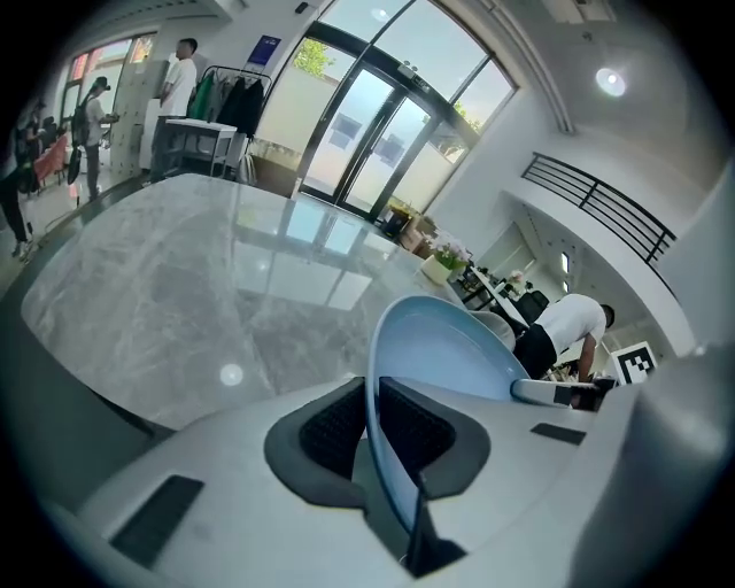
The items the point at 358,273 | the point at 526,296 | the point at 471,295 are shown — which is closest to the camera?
the point at 358,273

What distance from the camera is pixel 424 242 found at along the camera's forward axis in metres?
2.858

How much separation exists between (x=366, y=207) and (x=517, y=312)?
2.975 metres

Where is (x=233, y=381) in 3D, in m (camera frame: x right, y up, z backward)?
(-0.154, -0.099, -0.152)

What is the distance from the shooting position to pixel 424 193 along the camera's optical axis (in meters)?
3.166

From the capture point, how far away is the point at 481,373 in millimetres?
161

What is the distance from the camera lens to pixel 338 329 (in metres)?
0.287

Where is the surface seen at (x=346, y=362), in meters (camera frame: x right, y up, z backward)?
(-0.038, -0.103, -0.250)

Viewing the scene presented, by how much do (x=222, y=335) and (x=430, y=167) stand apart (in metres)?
3.863

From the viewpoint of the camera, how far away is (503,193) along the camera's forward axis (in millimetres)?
3101

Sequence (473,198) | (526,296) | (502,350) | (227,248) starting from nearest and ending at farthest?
(502,350), (227,248), (526,296), (473,198)

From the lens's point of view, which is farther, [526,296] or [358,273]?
[526,296]

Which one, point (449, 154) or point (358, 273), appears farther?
point (449, 154)

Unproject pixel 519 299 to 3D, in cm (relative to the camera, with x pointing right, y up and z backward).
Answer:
(237.5, -8.4, -228.4)

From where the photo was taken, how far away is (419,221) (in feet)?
9.706

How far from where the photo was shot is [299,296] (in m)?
0.289

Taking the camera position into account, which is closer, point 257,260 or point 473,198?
point 257,260

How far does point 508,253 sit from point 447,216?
3020 mm

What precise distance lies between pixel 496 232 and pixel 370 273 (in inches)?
199.44

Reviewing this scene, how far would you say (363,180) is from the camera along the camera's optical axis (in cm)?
278.1

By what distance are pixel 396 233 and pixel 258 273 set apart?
3.333m

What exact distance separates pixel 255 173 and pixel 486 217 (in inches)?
183.56

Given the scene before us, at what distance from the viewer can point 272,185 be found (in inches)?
80.70
